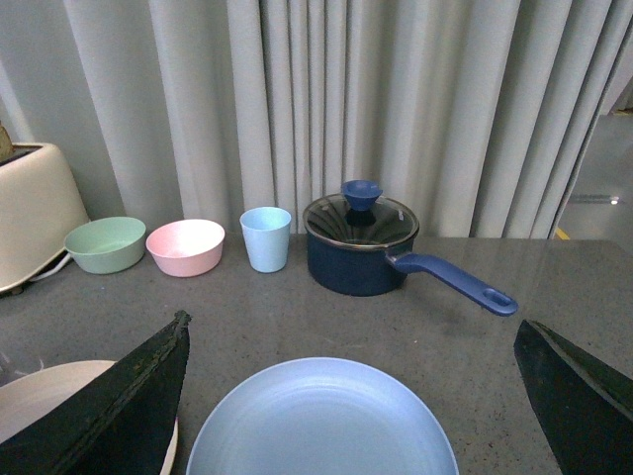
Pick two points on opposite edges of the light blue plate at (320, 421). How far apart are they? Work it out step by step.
Physical size ≈ 20.8 cm
Edge pixels: (209, 416), (434, 416)
Size in pixels = 434 − 209 = 225 px
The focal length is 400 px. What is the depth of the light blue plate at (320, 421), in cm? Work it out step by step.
Depth = focal length × physical size / size in pixels = 400 × 20.8 / 225 = 37.0 cm
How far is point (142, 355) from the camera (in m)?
0.082
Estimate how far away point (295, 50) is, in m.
0.541
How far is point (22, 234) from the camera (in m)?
0.548
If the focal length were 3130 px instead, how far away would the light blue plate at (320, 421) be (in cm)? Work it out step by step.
Depth = focal length × physical size / size in pixels = 3130 × 20.8 / 225 = 289.4 cm
